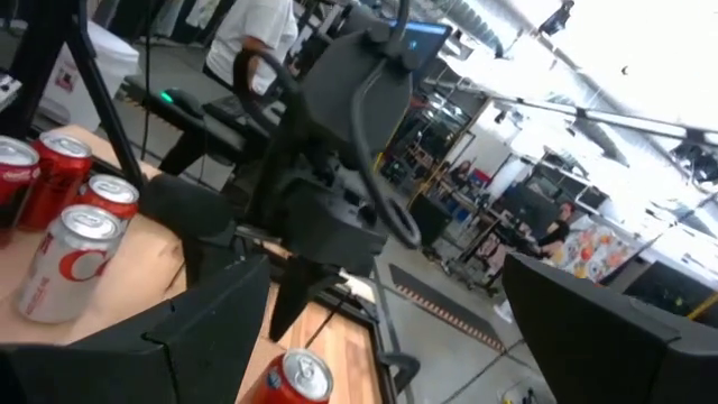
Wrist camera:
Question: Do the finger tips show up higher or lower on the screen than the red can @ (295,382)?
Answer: Higher.

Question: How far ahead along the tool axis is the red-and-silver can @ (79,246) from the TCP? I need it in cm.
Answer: 22.4cm.

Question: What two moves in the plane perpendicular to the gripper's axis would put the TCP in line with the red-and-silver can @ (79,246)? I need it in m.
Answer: 0.287m left, 0.109m down.

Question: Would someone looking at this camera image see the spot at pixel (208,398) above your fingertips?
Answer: No.

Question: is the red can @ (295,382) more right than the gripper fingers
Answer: No.

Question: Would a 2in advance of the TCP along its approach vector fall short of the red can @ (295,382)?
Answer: Yes.

